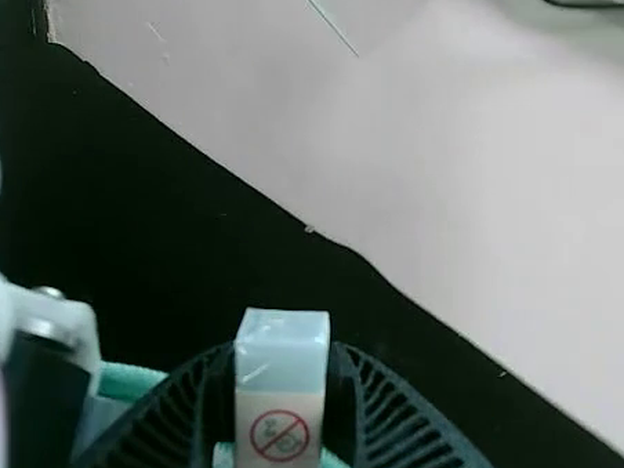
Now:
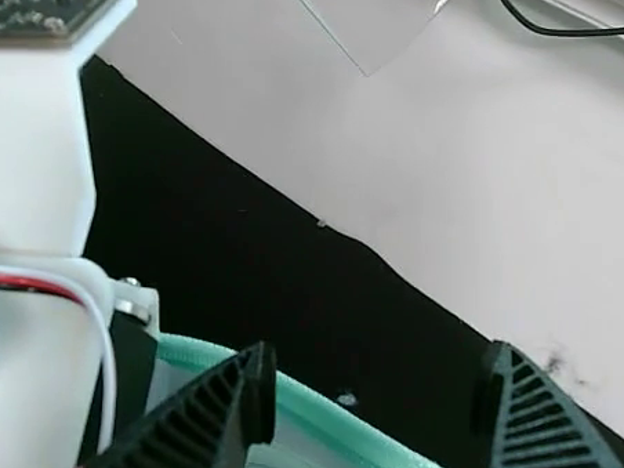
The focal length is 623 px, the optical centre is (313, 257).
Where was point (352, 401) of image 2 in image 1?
hidden
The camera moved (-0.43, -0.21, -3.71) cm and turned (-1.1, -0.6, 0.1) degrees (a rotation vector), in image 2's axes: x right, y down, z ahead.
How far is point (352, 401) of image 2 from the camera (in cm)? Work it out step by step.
Match in image 1: hidden, so can't triangulate
Depth by eye ~ 44.9 cm
